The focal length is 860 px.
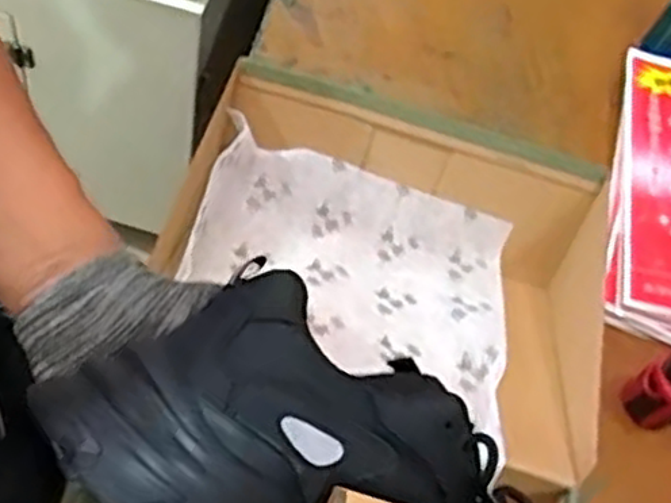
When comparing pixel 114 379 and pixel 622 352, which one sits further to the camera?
pixel 622 352

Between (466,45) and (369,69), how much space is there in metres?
0.133

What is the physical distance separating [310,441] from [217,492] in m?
0.043

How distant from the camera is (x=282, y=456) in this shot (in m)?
0.331

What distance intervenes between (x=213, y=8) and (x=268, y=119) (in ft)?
1.519

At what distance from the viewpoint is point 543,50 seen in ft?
3.300

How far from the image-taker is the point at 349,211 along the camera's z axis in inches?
30.48

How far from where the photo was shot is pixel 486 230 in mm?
787

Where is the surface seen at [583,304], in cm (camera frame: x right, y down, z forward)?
(21.9, 4.7, 80.2)

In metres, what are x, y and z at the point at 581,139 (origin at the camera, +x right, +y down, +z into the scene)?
(0.249, -0.115, 0.920)

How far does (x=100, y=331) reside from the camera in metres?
0.387

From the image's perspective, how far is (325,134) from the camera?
2.583 feet

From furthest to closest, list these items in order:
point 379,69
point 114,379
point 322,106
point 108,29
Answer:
point 108,29
point 379,69
point 322,106
point 114,379

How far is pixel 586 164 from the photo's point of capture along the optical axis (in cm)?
75.5

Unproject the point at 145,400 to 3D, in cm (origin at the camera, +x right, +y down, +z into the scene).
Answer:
(-7.0, 5.5, 31.1)

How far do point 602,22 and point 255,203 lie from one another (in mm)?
528

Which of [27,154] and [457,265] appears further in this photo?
[457,265]

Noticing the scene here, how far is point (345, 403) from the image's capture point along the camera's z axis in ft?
1.117

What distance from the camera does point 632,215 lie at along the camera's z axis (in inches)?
33.01

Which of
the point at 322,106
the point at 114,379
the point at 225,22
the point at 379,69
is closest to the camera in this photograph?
the point at 114,379

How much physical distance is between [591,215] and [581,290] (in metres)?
0.070

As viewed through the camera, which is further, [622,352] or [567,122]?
[567,122]
